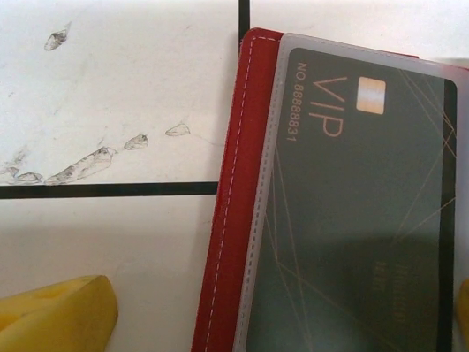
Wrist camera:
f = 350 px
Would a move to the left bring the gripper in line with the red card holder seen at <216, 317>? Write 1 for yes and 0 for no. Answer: 1
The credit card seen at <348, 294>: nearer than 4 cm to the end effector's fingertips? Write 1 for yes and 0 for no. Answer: 1
